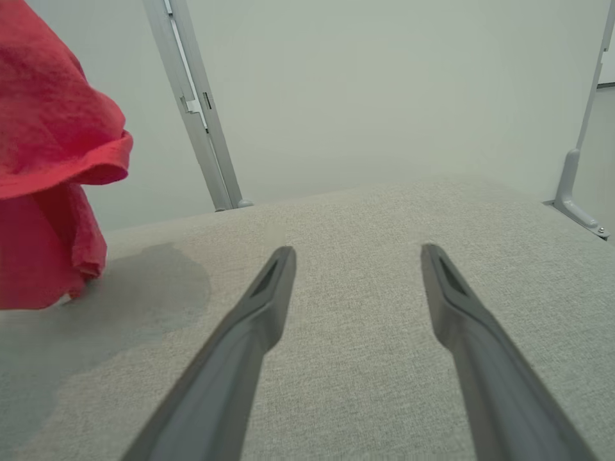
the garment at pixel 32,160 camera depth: 21 cm
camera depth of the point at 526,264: 28 cm
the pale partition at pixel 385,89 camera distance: 72 cm
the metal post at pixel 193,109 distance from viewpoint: 72 cm
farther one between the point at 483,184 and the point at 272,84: the point at 272,84
